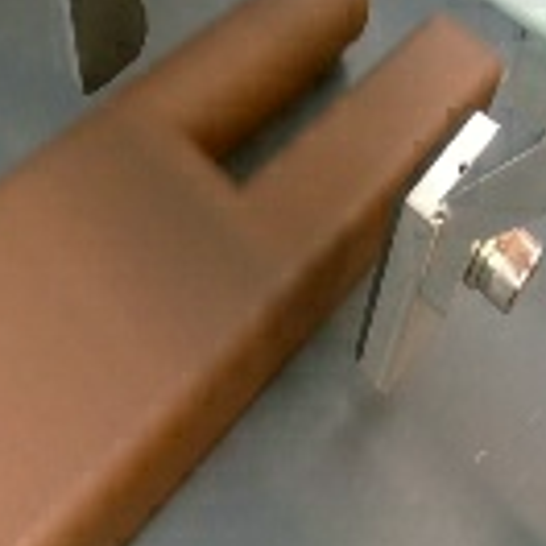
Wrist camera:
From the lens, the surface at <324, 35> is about 18 centimeters away.
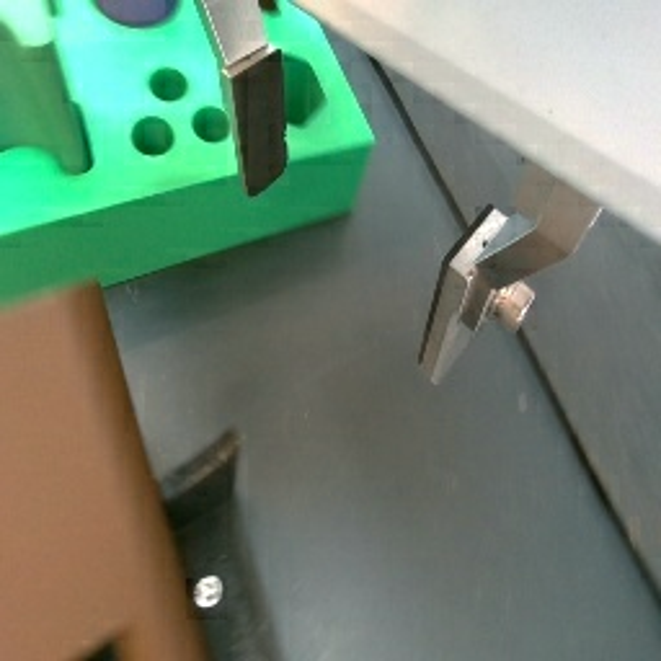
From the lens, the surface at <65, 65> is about 21 centimeters away.
